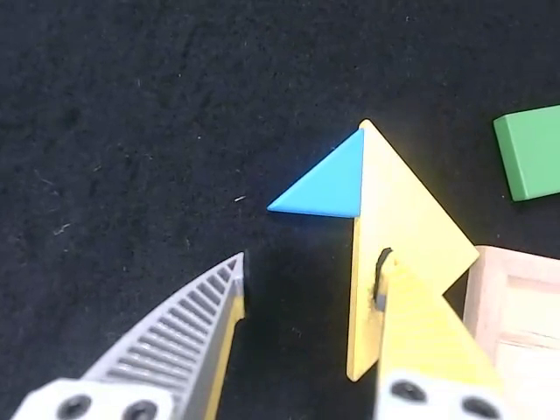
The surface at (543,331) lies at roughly 155 mm from the camera.
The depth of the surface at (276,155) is 151 mm.
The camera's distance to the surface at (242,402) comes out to 141 mm.
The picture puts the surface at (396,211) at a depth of 147 mm.
